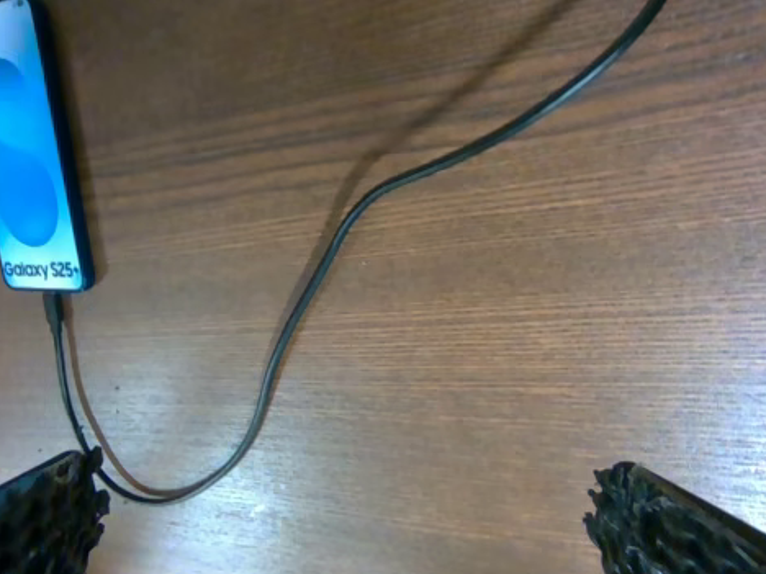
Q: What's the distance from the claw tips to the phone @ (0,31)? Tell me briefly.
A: The Euclidean distance from the gripper fingertips to the phone @ (0,31) is 32.1 cm.
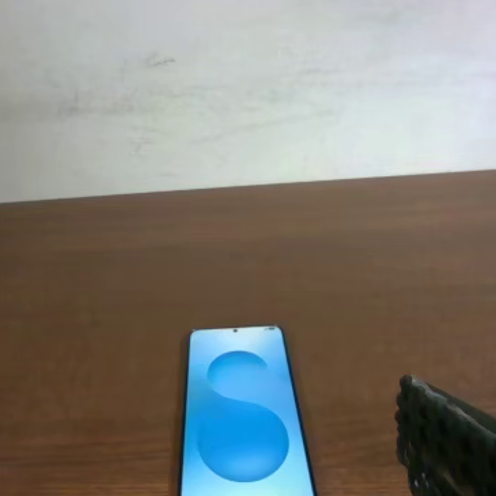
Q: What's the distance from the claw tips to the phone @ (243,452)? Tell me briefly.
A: The Euclidean distance from the gripper fingertips to the phone @ (243,452) is 19.4 cm.
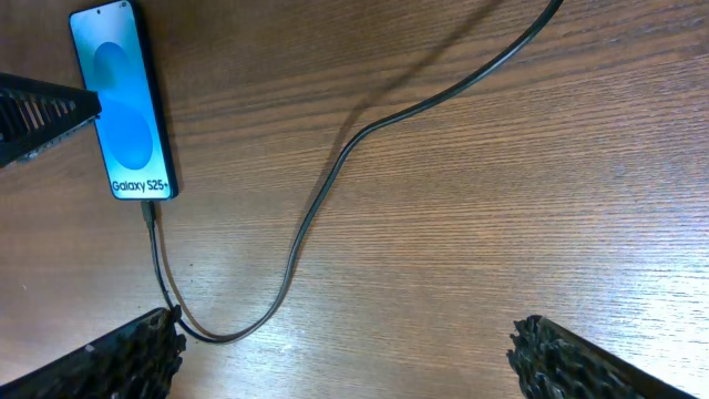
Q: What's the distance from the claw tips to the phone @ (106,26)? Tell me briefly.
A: The Euclidean distance from the gripper fingertips to the phone @ (106,26) is 32.6 cm.
